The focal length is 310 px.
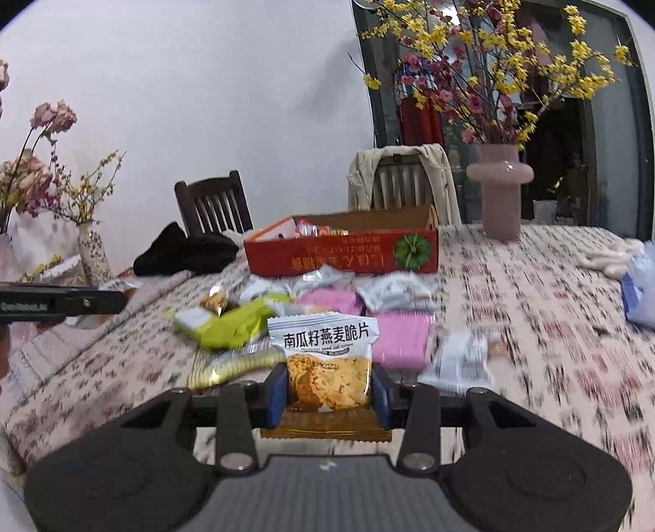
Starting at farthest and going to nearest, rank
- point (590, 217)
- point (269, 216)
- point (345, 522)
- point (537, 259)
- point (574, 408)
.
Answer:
point (590, 217) > point (269, 216) > point (537, 259) > point (574, 408) > point (345, 522)

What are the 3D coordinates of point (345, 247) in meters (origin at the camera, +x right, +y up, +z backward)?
(0.027, 0.028, -0.480)

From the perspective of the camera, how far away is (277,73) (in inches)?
69.67

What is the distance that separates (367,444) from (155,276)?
0.641m

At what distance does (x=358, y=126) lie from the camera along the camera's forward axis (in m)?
1.914

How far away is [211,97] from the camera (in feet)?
4.006

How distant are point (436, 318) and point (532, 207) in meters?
3.633

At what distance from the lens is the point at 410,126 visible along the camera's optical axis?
4.689 feet

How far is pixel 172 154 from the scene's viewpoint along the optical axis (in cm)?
102.3

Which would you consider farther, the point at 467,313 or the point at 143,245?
the point at 143,245

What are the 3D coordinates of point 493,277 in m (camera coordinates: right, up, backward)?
(0.245, -0.013, -0.412)

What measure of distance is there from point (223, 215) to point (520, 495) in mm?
1365

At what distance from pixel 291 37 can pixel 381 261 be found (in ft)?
6.625

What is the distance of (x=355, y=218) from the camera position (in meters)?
0.682

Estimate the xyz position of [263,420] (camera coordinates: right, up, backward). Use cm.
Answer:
(-2.0, -4.7, -8.6)

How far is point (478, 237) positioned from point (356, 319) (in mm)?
552

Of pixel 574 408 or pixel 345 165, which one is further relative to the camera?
pixel 345 165

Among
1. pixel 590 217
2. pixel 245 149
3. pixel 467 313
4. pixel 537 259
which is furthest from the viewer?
pixel 590 217

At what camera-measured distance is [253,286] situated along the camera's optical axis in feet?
1.374

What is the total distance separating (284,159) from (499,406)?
2037mm

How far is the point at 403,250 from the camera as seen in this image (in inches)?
17.92

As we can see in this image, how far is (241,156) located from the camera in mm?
1463

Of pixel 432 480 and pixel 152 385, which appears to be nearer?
pixel 432 480
